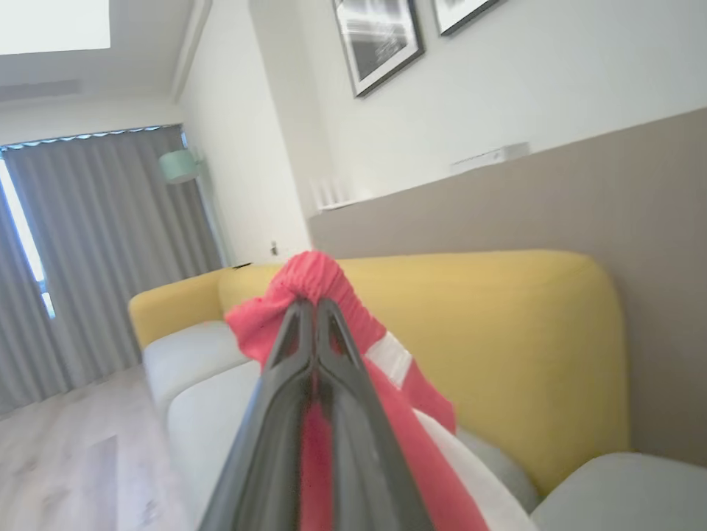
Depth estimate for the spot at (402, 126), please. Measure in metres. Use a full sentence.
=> The spot at (402, 126) is at a depth of 1.55 m.
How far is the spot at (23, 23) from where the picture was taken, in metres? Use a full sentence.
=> Relative to the camera, the spot at (23, 23) sits at a depth of 1.84 m.
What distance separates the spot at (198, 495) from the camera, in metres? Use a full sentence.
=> The camera sees the spot at (198, 495) at a depth of 0.76 m.
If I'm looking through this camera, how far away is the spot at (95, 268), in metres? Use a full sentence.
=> The distance between the lens and the spot at (95, 268) is 2.87 m.
